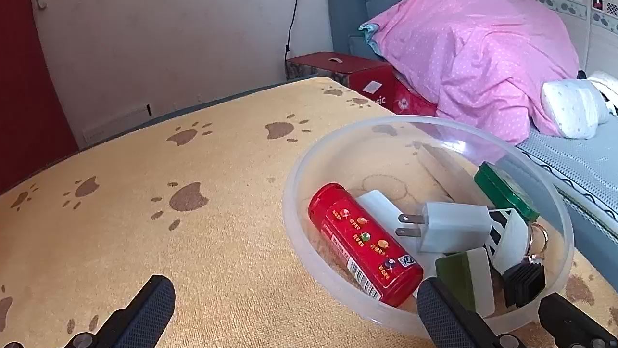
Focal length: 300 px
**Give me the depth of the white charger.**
About 15.4cm.

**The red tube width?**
About 3.1cm.

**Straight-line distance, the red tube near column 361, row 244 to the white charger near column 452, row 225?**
About 5.6cm.

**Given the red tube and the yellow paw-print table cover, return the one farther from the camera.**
The yellow paw-print table cover.

